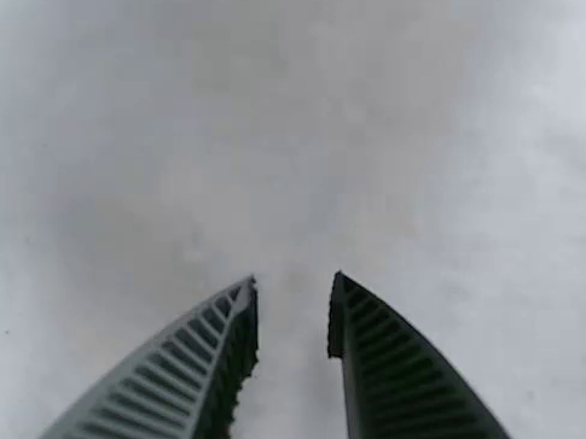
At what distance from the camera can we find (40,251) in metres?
0.190

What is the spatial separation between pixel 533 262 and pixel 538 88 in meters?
0.046

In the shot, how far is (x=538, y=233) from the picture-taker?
142 millimetres

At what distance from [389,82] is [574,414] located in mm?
98

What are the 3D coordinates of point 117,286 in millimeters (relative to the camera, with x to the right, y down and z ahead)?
(-57, 22, 179)

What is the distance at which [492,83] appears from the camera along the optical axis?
14.7 centimetres

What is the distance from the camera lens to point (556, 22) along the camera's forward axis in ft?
0.468

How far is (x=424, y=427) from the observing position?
0.087 meters

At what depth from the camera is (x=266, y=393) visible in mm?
162

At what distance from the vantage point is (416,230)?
0.151 meters

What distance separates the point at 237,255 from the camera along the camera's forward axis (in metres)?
0.167

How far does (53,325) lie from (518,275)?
14.8 cm

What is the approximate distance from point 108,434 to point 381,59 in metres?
0.119

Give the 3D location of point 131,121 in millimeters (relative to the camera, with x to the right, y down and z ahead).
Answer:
(-54, -33, 181)

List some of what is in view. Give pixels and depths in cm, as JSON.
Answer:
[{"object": "white table", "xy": [290, 86], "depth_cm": 16.4}]

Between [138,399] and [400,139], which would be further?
[400,139]

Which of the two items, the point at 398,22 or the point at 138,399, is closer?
the point at 138,399

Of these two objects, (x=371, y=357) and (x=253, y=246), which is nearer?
(x=371, y=357)
